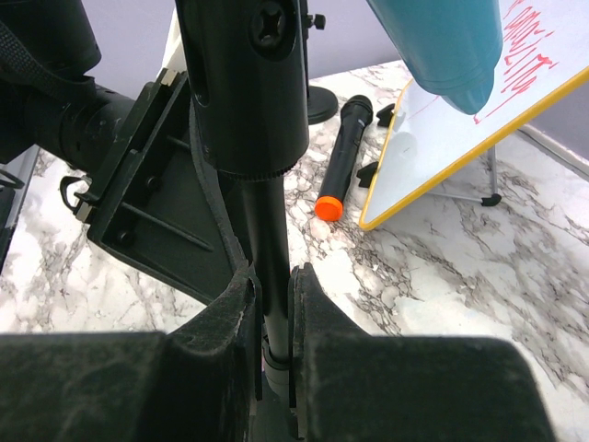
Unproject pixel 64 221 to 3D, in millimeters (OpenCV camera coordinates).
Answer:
(-306, -3, 470)

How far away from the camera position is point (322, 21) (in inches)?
20.40

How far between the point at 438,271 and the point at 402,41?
29.5cm

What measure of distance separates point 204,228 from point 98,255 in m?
0.32

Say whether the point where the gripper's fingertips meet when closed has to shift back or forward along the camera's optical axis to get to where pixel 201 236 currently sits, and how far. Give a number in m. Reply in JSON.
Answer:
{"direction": "forward", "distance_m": 0.024}

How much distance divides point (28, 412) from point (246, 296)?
0.07m

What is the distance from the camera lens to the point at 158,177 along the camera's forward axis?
18.0 cm

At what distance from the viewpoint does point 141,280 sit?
0.39 meters

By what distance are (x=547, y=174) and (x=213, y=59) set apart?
0.52 meters

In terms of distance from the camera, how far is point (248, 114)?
0.07 meters

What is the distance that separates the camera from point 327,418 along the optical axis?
0.03 meters

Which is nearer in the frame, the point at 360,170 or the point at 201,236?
the point at 201,236

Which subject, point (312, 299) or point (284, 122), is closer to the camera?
point (284, 122)

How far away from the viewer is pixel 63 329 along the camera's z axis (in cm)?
35.5

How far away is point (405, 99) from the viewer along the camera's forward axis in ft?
1.79

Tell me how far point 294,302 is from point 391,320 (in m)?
0.26

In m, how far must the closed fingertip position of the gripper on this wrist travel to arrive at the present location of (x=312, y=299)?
0.05

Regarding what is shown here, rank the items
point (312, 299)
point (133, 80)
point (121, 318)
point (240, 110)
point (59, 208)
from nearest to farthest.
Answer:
1. point (240, 110)
2. point (312, 299)
3. point (121, 318)
4. point (59, 208)
5. point (133, 80)

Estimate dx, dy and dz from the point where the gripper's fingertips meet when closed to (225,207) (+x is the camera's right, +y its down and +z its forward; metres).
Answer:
(-0.028, -0.027, 0.024)

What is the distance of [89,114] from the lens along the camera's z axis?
8.09 inches

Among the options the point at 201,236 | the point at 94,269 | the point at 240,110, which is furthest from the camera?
the point at 94,269

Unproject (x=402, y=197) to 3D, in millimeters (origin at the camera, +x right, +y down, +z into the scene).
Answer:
(97, -24, 332)

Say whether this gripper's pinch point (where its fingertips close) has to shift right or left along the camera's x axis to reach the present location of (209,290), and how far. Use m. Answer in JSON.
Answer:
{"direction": "left", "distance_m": 0.035}

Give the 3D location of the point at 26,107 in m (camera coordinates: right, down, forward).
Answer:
(-0.169, -0.072, 0.222)

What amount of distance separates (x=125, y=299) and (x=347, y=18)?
65.2 centimetres

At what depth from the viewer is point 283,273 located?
0.11 m

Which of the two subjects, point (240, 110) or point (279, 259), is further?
point (279, 259)
